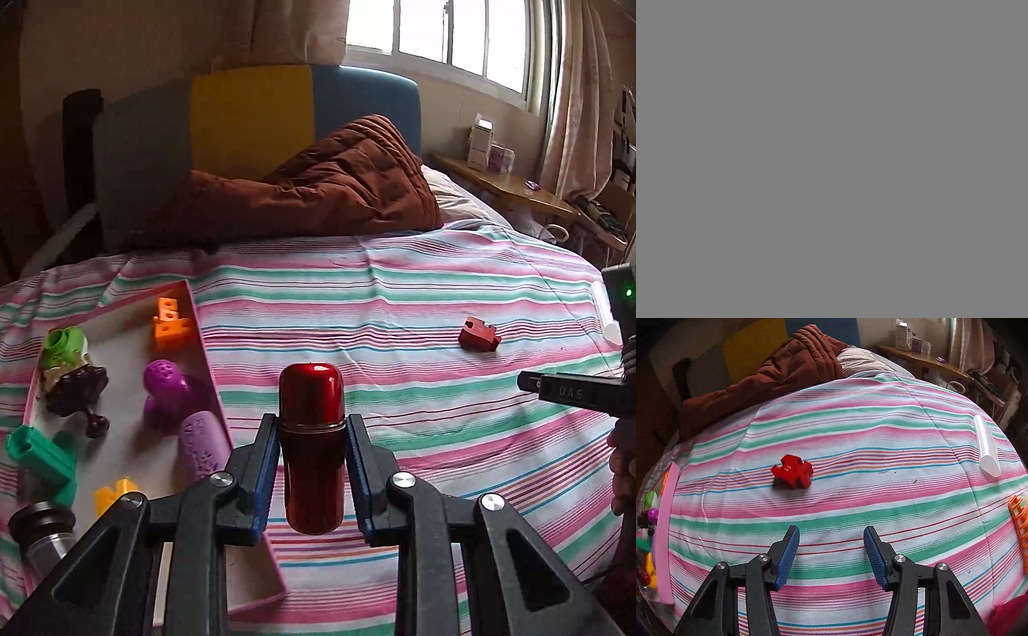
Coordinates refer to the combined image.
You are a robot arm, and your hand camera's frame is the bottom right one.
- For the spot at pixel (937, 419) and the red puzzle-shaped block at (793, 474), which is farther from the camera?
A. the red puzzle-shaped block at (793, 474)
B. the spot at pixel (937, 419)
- B
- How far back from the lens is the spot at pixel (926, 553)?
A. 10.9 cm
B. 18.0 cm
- A
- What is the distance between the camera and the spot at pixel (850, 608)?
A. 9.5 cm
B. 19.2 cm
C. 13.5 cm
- A
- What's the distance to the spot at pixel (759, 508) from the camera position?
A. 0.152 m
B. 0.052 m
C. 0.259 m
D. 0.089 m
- A
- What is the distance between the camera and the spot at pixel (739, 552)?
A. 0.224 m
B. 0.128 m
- B
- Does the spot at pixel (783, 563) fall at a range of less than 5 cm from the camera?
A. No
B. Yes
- A
